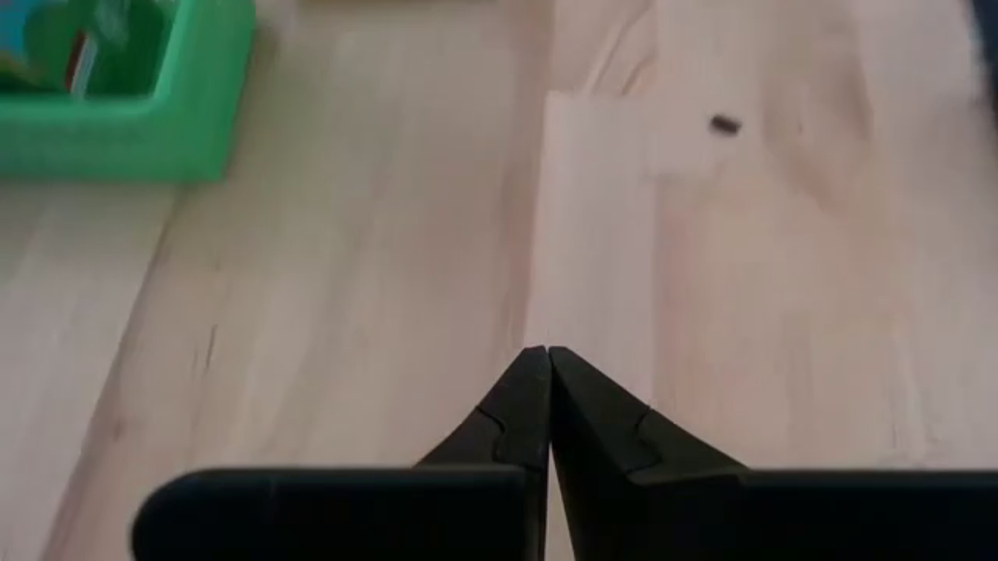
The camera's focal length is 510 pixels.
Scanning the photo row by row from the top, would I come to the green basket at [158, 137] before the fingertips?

yes

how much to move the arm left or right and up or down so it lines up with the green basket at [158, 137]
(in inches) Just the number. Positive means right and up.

[-4.6, 1.8]

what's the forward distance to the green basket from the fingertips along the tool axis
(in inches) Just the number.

2.5

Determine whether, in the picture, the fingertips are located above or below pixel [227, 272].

below

